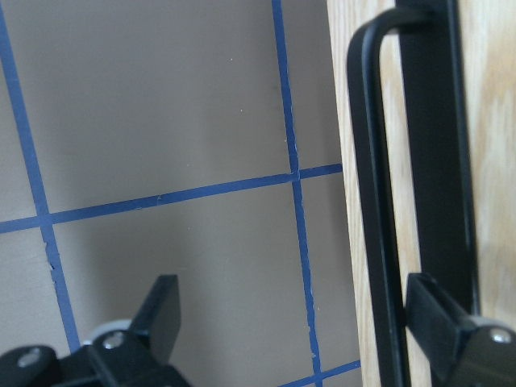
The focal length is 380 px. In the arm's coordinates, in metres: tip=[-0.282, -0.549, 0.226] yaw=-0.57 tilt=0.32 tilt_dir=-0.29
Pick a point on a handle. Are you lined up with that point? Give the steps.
Handle: at (375, 201)
Where the gripper would land: (213, 206)
Offset right in the image ≈ 0.018 m
Offset up in the image ≈ 0.038 m
Image right, in the arm's axes = (cos(yaw), sin(yaw)) = (cos(-0.57), sin(-0.57)) = (0.842, -0.540)
Image up, in the arm's axes = (-sin(yaw), cos(yaw)) = (0.540, 0.842)
Move = offset right × image right + offset up × image up = 0.018 × (0.842, -0.540) + 0.038 × (0.540, 0.842) = (0.036, 0.022) m
Target = tip + move = (-0.282, -0.549) + (0.036, 0.022) = (-0.246, -0.527) m
Distance to move = √(0.036² + 0.022²) = 0.042 m
Lined up (within 0.02 m)? 0.042 ≥ 0.02, so no
